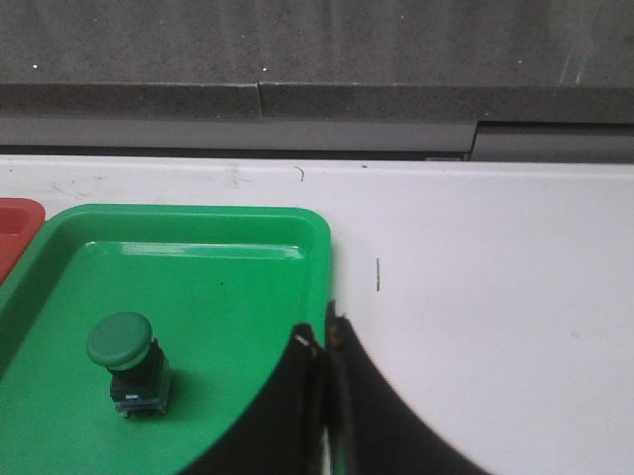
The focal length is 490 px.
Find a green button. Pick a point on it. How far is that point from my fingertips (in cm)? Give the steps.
Where the fingertips would meet: at (326, 359), depth ≈ 11.7 cm
Green button: at (120, 338), depth ≈ 29.4 cm
Forward = object depth − fingertip depth = 29.4 − 11.7 = 17.7 cm
Right of the fingertips ≈ -11.9 cm
Down from the fingertips ≈ 3.6 cm
Distance = √(forward² + right² + down²) = √(17.7² + (-11.9)² + 3.6²) = 21.6 cm
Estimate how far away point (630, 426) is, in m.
0.33
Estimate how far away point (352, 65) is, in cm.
51.3
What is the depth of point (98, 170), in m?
0.55
